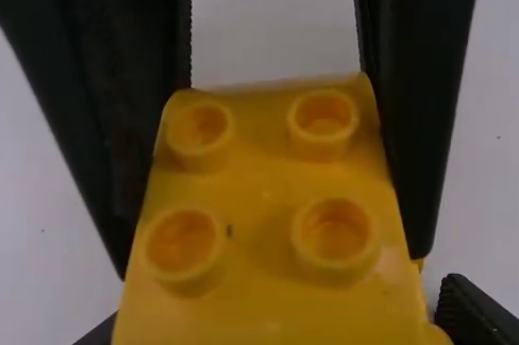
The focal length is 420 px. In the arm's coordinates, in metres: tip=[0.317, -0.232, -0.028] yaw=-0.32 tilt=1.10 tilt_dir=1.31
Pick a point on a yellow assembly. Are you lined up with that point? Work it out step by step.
Yellow assembly: pixel (267, 317)
Spot straight below the gripper: (309, 300)
Error right in the image ≈ 0.002 m
Error up in the image ≈ -0.017 m
Image right, in the arm's axes = (cos(yaw), sin(yaw)) = (cos(-0.32), sin(-0.32)) = (0.949, -0.315)
Image up, in the arm's axes = (-sin(yaw), cos(yaw)) = (0.315, 0.949)
Move = error right * image right + error up * image up = 0.002 * (0.949, -0.315) + (-0.017) * (0.315, 0.949) = (-0.003, -0.017) m
Goal = tip + move = (0.317, -0.232) + (-0.003, -0.017) = (0.314, -0.249) m
Distance to move = sqrt((-0.003)^2 + (-0.017)^2) = 0.017 m
Lined up (within 0.02 m)? 0.017 < 0.02, so yes
